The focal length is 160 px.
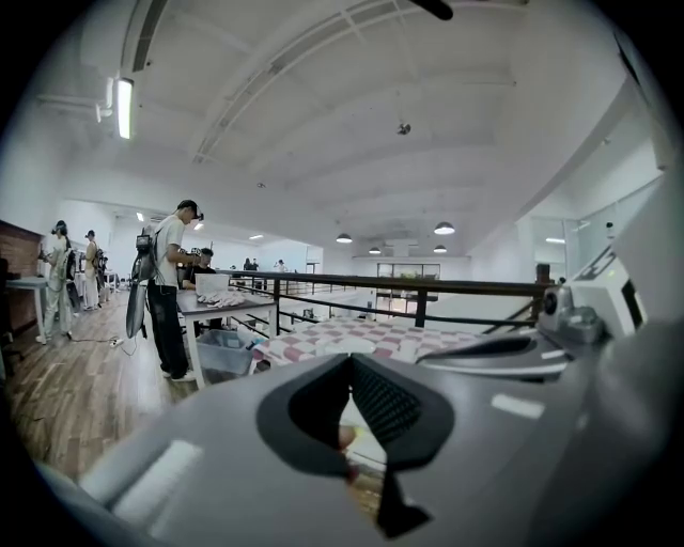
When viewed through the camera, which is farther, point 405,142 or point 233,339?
point 405,142

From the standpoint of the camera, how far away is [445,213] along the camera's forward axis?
462.0 centimetres

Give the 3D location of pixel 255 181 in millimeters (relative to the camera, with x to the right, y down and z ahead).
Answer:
(-2318, -2351, 3483)

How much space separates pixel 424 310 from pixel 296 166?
12.906ft

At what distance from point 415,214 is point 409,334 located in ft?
17.078

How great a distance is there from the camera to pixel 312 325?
2.844 ft

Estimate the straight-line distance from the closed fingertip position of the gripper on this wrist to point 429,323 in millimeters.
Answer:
999

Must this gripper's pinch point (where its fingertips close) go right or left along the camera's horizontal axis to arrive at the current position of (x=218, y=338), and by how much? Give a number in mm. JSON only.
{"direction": "left", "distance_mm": 1588}

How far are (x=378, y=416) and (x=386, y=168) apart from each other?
13.501 feet

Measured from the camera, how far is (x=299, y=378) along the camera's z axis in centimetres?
6.5

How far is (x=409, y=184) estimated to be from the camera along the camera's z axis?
3648 mm

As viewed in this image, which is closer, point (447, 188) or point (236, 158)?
point (236, 158)

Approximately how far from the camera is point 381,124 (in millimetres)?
2145

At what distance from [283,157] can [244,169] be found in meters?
1.129

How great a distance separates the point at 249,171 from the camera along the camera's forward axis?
127.39 inches

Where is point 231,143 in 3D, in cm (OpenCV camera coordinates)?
(-231.0, -259.6, 229.7)

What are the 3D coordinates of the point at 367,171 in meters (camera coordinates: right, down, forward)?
(0.485, -2.385, 3.409)

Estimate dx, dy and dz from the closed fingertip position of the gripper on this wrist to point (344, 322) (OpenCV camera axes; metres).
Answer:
(-0.019, 0.251, 0.852)

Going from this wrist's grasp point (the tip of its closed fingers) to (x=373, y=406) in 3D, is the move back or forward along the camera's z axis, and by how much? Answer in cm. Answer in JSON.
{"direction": "back", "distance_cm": 3.6}

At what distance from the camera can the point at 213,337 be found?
1558 millimetres

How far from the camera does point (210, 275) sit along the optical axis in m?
1.338

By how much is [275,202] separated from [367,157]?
270.5 cm

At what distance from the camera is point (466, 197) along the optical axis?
364.2cm

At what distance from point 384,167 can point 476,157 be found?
2012mm

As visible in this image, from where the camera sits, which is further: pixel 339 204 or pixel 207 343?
pixel 339 204

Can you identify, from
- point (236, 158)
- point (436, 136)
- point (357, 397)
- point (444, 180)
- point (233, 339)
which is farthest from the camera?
point (444, 180)

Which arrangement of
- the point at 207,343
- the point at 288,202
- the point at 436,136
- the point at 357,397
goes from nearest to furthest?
the point at 357,397
the point at 207,343
the point at 436,136
the point at 288,202
